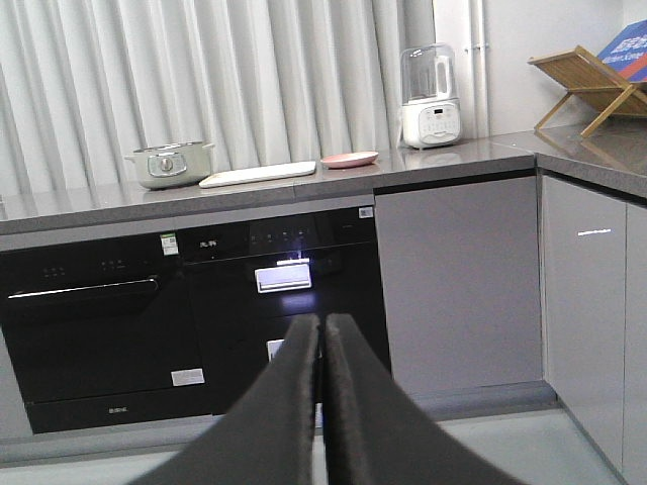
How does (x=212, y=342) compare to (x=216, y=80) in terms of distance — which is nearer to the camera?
(x=212, y=342)

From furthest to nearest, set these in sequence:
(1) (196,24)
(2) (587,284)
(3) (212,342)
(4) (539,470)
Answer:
(1) (196,24), (3) (212,342), (4) (539,470), (2) (587,284)

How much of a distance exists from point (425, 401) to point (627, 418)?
63.5 cm

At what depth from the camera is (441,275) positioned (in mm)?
1520

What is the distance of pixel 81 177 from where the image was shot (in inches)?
83.65

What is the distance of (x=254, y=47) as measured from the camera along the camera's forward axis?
6.432 ft

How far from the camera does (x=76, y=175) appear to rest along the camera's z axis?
2119 mm

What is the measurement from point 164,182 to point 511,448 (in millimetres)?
1349

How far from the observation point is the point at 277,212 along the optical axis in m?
1.48

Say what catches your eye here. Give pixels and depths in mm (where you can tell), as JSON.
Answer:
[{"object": "tray", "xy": [259, 174], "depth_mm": 1707}, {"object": "wooden rack", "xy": [591, 86], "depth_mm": 1691}, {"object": "white blender", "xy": [429, 96], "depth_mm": 1875}, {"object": "plate", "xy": [350, 159]}]

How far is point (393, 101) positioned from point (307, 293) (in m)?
0.92

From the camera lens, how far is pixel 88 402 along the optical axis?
1635mm

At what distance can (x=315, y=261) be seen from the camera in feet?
4.97

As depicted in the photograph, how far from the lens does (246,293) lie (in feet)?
5.06

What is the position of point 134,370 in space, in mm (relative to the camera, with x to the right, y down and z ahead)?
(-597, 454, 1603)

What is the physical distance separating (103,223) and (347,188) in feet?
2.38

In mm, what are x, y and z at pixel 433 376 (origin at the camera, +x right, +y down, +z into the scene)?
(352, 477, 1612)

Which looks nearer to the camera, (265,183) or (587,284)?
(587,284)
